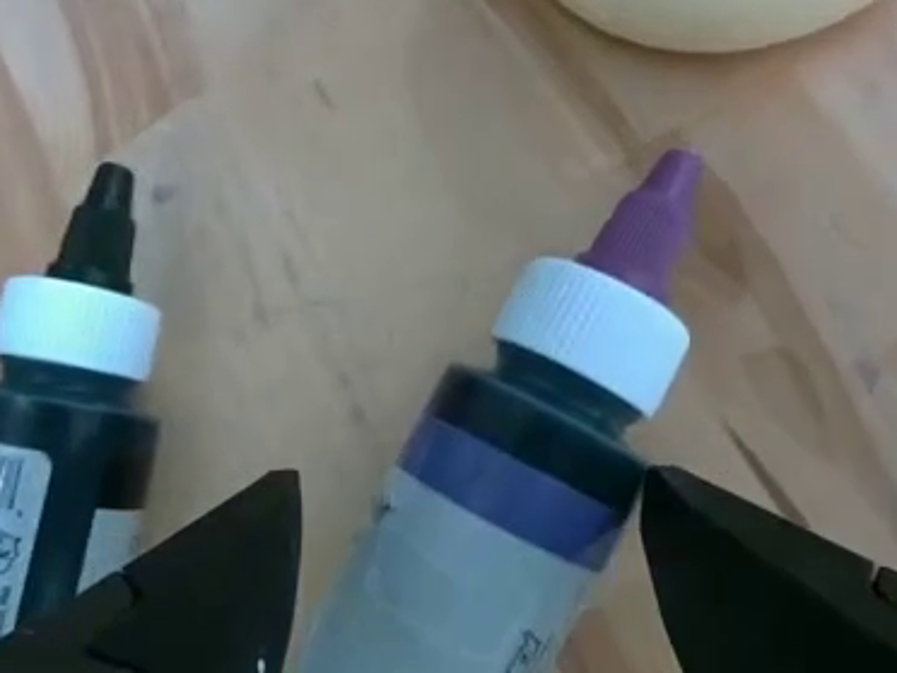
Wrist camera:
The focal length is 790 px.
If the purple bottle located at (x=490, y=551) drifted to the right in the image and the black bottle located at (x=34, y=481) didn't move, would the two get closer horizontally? no
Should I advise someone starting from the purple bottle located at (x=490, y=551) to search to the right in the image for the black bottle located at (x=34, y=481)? no
